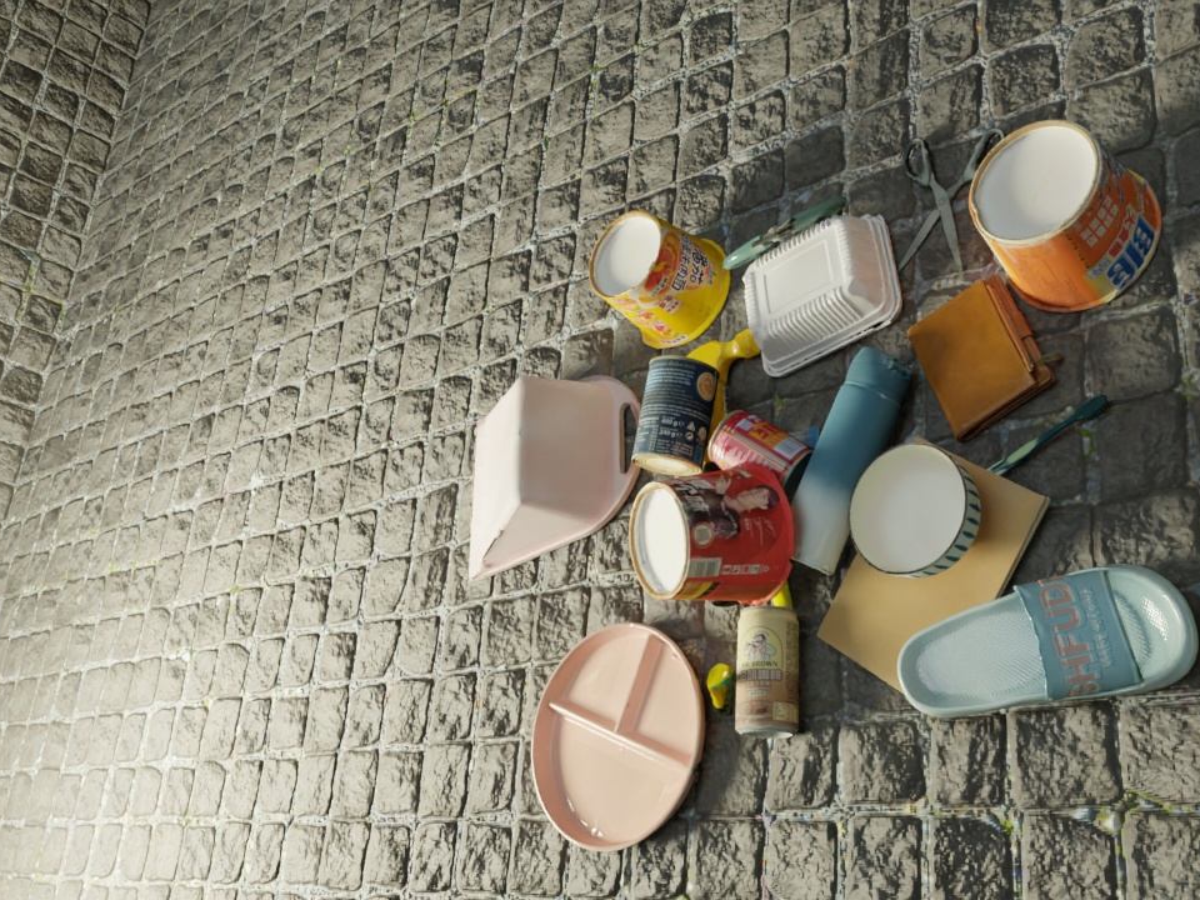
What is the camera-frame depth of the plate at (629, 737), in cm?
117.9
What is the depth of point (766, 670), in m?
1.05
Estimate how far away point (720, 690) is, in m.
1.06
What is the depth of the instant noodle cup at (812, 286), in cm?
119.2
